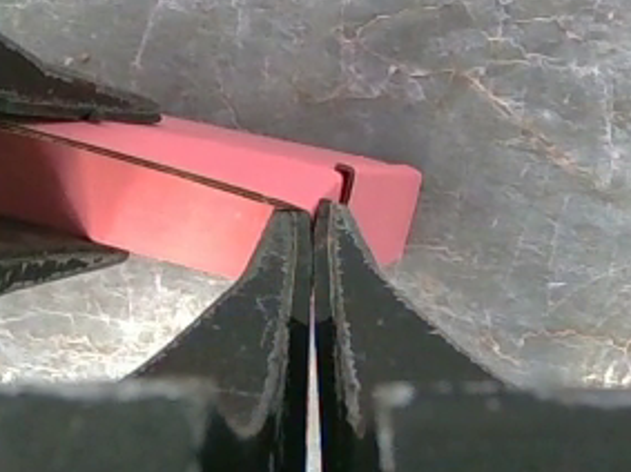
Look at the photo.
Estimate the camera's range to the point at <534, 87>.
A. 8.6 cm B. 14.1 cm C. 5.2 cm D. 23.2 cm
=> D. 23.2 cm
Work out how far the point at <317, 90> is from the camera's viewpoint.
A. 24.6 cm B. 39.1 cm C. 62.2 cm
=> A. 24.6 cm
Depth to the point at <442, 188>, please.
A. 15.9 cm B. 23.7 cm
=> B. 23.7 cm
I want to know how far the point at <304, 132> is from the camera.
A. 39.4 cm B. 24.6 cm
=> B. 24.6 cm
